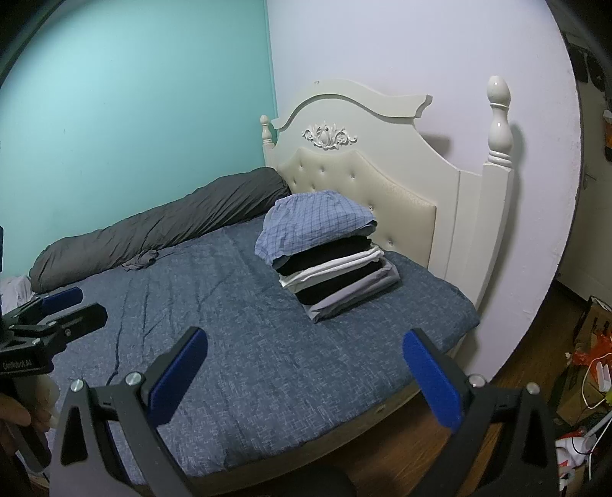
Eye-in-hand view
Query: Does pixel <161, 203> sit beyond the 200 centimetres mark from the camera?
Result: no
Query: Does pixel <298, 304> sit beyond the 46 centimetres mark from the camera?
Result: yes
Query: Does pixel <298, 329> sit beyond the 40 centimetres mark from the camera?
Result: yes
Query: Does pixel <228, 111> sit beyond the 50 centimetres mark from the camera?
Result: yes
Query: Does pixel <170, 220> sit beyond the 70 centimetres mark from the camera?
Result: yes
